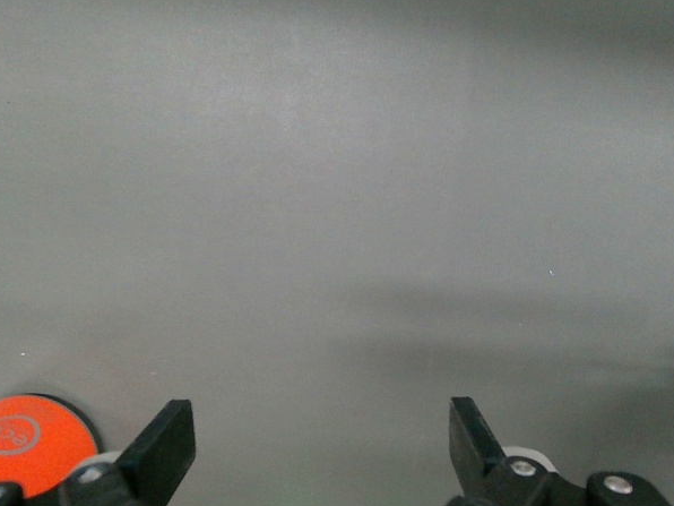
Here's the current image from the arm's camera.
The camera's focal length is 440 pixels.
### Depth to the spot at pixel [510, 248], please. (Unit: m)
~0.547 meters

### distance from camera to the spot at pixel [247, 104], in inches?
~21.2 inches

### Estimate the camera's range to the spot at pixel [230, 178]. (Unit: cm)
~55.5 centimeters

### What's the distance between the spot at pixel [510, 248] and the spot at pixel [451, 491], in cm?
~35.9 centimeters

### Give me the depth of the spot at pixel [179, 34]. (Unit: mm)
~529 millimeters

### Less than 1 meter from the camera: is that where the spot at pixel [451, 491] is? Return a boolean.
true

